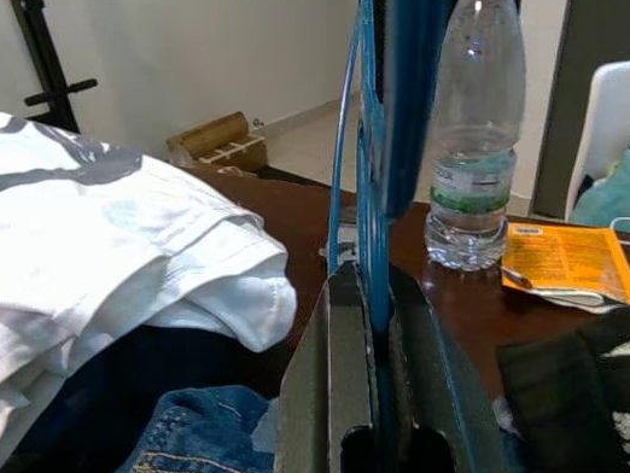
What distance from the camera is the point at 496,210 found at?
1.460 ft

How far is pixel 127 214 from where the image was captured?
32.0 centimetres

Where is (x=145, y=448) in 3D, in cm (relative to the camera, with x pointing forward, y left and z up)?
(20.4, 6.9, -8.6)

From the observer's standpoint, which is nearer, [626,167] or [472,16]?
[472,16]

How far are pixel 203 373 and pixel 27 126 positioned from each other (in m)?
0.252

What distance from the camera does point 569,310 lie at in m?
0.424

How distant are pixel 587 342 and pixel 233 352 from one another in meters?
0.227

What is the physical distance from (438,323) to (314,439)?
2.9 cm

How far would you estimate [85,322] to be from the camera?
251 mm

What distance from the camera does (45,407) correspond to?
0.270 metres

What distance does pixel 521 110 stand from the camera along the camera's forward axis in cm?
40.3

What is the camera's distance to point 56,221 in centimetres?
29.7

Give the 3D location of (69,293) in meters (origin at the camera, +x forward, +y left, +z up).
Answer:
(0.256, 0.128, -0.029)

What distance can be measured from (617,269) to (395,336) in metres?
0.459

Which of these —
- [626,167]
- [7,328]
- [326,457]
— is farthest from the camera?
[626,167]

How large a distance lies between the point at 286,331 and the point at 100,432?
126 mm

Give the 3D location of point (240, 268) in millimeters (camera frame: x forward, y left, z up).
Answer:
(321, 49, -20)

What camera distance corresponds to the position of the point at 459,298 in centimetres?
45.1

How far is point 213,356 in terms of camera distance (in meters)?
0.331

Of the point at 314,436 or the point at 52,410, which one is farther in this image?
the point at 52,410

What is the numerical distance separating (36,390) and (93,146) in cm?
20.7

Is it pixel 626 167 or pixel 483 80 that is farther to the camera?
pixel 626 167

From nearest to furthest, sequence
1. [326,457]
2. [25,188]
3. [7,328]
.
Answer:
[326,457], [7,328], [25,188]
